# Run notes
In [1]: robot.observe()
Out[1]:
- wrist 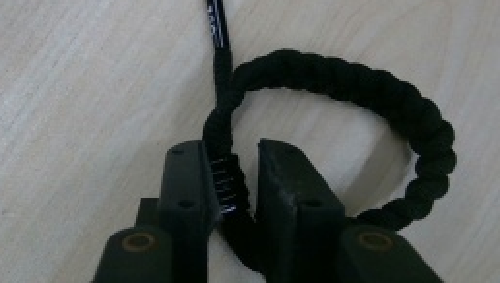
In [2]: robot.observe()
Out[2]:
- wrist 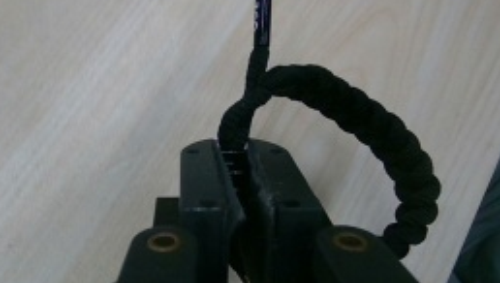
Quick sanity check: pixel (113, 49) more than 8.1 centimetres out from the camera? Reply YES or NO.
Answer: YES
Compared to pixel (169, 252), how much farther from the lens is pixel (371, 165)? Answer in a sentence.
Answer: I'd say 8.9 centimetres.
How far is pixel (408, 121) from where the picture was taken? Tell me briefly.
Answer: 16.3 centimetres.
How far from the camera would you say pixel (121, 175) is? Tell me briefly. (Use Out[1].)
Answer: 10.7 centimetres, roughly.
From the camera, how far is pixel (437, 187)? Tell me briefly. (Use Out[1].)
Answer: 10.1 centimetres or so.
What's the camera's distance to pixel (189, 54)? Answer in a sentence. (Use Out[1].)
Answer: It's about 11.2 centimetres away.
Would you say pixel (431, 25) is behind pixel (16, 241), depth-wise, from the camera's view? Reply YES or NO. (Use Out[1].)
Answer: YES
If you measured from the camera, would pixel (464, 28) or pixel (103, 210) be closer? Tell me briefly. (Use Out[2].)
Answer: Pixel (103, 210), I think.
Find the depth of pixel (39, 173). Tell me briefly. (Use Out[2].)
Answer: 12.7 centimetres or so.
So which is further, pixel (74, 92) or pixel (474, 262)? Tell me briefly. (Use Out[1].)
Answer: Pixel (474, 262).
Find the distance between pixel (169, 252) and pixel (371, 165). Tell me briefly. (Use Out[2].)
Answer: approx 10.5 centimetres
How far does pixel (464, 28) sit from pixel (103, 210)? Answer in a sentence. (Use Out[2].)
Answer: I get 15.6 centimetres.
